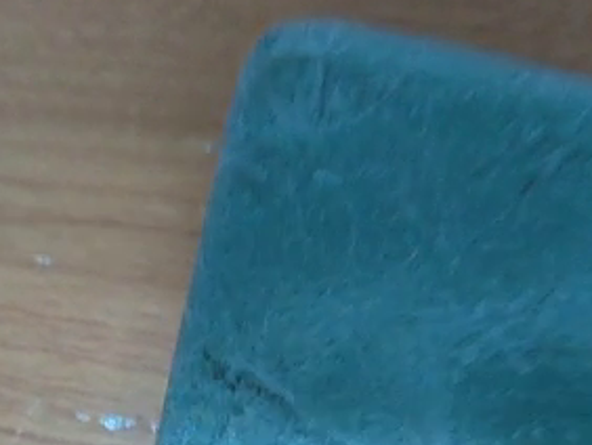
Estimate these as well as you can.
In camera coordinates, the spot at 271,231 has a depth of 9.0cm.
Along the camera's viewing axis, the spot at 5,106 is 13.3cm out.
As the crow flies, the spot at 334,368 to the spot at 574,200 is 3.1cm.
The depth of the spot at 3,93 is 13.2cm.
